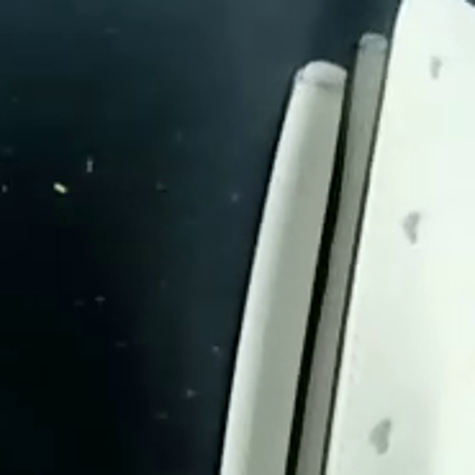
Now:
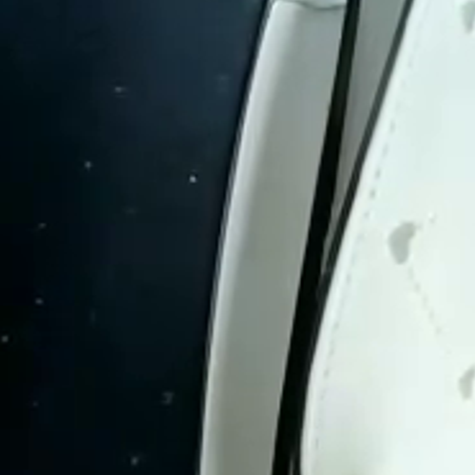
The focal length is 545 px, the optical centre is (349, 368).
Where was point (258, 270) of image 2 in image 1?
[286, 263]
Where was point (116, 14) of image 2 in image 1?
[173, 82]
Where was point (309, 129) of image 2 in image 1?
[323, 160]
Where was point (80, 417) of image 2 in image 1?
[151, 360]
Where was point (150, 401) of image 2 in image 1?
[203, 353]
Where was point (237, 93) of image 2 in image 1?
[266, 136]
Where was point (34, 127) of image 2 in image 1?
[120, 161]
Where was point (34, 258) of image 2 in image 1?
[122, 248]
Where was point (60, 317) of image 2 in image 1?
[139, 289]
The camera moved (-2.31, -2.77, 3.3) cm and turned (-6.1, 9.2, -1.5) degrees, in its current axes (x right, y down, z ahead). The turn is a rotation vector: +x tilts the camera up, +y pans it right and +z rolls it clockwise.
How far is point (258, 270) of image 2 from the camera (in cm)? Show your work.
Same point in image 1: (286, 263)
Lens distortion: small
Without the rotation = (286, 263) rotated by (6.1, -9.2, 1.5) degrees = (195, 194)
Disparity in y = 194 - 270 = -76 px
Pixels from centre = 194 - 368 = -174 px
Depth = (focal length * move down - pixels from centre * move ahead) / disparity = (545 * (-2.77) - (-174) * 3.3) / (-76) = (-1509.65 - (-574.2)) / (-76) = -935.45 / (-76) = 12.3 cm
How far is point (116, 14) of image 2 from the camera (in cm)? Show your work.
Same point in image 1: (173, 82)
Lens distortion: too large to triangulate
Estimated depth: about 9.0 cm
